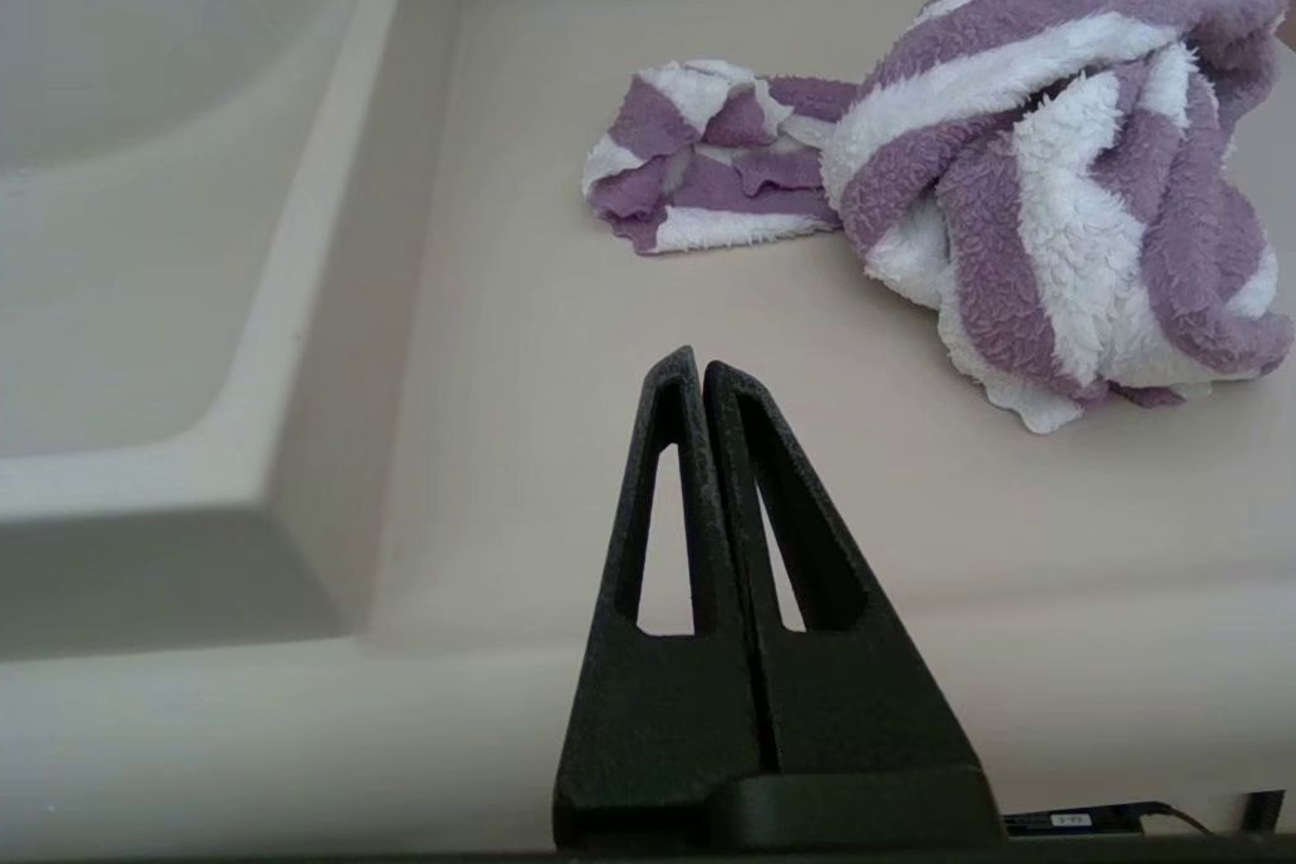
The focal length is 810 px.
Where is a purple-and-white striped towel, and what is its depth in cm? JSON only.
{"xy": [1010, 166], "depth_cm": 20.3}
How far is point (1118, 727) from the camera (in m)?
0.181
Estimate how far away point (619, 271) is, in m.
0.279
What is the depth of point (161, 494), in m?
0.156
